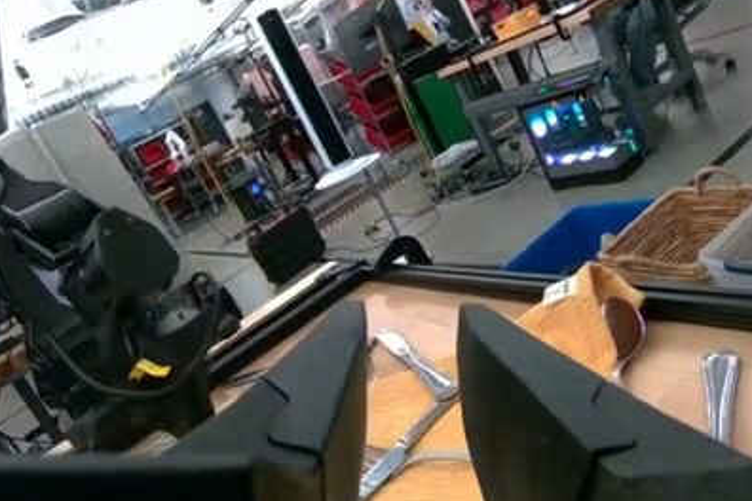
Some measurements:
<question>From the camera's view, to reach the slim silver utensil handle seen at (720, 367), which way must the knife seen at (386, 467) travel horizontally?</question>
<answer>right</answer>
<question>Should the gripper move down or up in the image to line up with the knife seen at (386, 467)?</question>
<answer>down</answer>
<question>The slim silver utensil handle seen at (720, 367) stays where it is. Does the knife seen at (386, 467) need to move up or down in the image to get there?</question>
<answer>up</answer>
